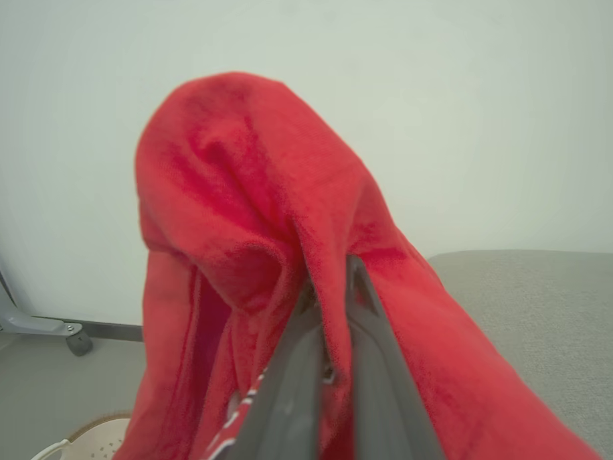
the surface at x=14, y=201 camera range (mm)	790
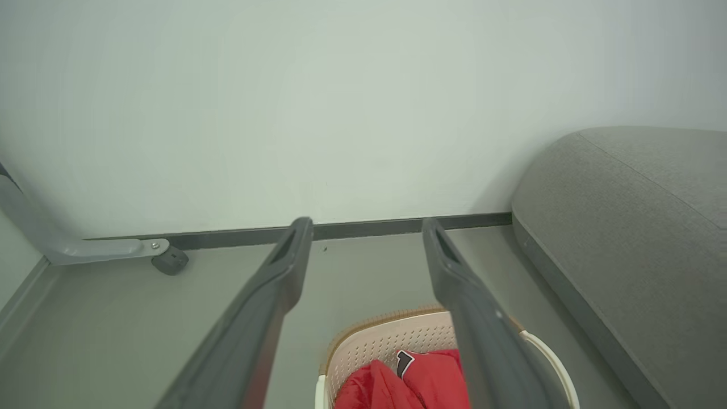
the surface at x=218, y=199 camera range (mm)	546
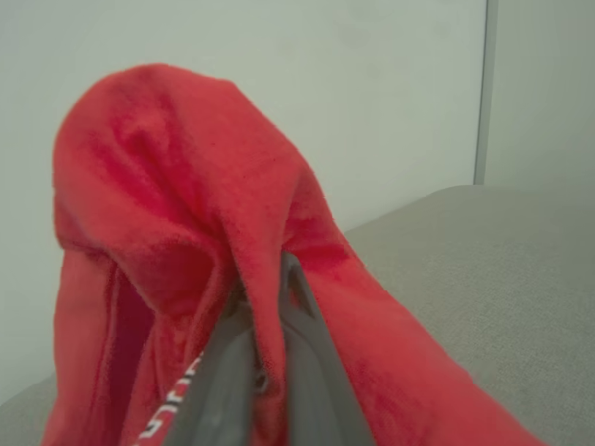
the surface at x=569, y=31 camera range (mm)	703
